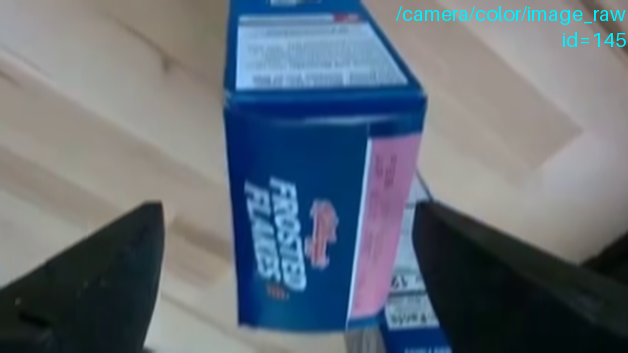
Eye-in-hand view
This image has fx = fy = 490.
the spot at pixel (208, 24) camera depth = 20.7 cm
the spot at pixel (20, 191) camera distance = 24.6 cm
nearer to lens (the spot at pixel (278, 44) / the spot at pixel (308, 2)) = The spot at pixel (278, 44)
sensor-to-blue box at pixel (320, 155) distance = 10.6 cm
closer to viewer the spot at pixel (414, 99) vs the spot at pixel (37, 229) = The spot at pixel (414, 99)
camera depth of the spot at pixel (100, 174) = 24.5 cm
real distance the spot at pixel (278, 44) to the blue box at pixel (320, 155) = 3.6 cm
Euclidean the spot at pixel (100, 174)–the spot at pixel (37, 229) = 5.6 cm
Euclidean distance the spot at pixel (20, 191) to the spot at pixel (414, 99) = 22.7 cm
